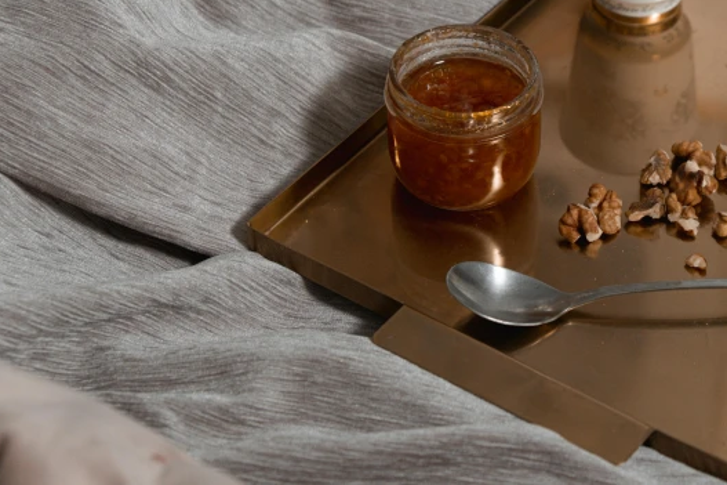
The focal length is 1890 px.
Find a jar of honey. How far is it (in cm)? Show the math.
Pixel: (464, 116)
Edge pixels: (464, 26), (464, 209)
Span in pixels = 209 - 26 = 183 px
Physical span: about 7.0 cm
Depth = focal length * physical span / span in pixels = 1890 * 7.0 / 183 = 72.3 cm
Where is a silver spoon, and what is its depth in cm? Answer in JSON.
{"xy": [553, 304], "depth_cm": 69.8}
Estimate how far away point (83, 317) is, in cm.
67.9
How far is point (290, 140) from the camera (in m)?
0.763
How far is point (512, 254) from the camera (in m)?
0.727
